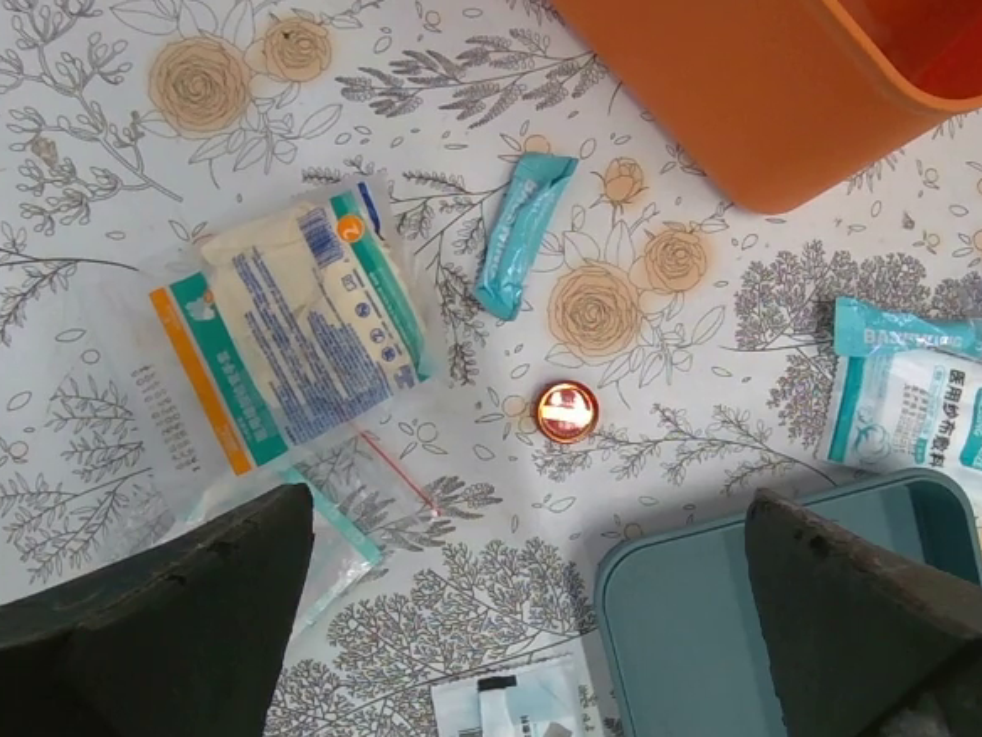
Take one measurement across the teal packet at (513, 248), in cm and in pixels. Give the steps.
Physical span ~ 6.9 cm
Edges: (488, 311), (550, 156)
Span in the image = sqrt((550 - 488)**2 + (311 - 156)**2) = 167 px
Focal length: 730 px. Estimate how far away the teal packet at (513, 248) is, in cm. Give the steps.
Depth = focal length * physical span / span in the image = 730 * 6.9 / 167 = 30.2 cm
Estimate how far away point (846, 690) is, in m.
0.099
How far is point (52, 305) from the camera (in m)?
0.281
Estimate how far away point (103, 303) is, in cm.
28.3
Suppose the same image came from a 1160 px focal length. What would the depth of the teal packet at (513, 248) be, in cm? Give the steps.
Depth = focal length * physical span / span in the image = 1160 * 6.9 / 167 = 47.9 cm
